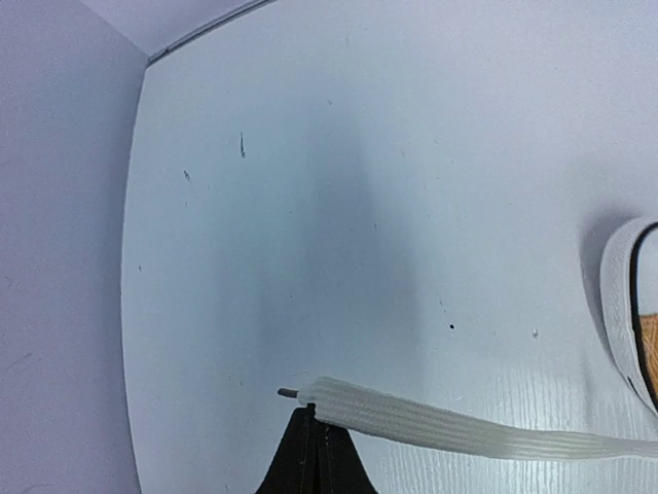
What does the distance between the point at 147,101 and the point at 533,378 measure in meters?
0.463

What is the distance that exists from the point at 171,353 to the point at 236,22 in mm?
357

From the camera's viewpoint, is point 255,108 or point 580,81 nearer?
point 580,81

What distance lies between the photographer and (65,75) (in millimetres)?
289

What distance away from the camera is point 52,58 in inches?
10.69

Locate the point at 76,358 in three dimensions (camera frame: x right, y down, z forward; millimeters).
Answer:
(-223, 108, 255)

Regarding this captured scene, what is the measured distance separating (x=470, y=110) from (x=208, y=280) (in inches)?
9.34

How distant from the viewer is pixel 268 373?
0.764ft

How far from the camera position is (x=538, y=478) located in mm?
152

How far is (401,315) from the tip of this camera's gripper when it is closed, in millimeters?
127

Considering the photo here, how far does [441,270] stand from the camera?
208 mm

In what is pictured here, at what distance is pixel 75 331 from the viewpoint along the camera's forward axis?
262mm

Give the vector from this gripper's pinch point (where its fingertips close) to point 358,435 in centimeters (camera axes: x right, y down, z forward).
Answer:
(2.4, 7.3, 10.7)

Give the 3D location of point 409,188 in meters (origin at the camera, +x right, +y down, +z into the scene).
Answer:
(0.060, -0.034, 0.227)

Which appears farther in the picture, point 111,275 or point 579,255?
point 111,275

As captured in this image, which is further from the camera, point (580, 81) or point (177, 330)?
point (177, 330)

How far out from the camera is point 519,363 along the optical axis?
17.7 cm

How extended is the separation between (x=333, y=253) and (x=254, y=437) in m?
0.147

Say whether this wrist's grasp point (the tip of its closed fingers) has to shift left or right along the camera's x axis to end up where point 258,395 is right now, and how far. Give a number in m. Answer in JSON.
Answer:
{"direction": "left", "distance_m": 0.044}

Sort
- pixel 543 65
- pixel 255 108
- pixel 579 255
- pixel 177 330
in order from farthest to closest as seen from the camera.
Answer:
1. pixel 255 108
2. pixel 177 330
3. pixel 543 65
4. pixel 579 255

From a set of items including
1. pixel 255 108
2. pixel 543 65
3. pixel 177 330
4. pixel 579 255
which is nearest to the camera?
pixel 579 255

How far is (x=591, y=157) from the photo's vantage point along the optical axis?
0.183 m

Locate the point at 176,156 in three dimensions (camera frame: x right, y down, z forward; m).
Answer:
(-0.142, -0.082, 0.319)

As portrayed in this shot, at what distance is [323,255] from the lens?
238 millimetres

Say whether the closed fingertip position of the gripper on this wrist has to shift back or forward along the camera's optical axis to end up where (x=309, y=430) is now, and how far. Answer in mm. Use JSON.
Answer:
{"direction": "back", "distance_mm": 17}

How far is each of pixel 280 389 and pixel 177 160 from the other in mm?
232
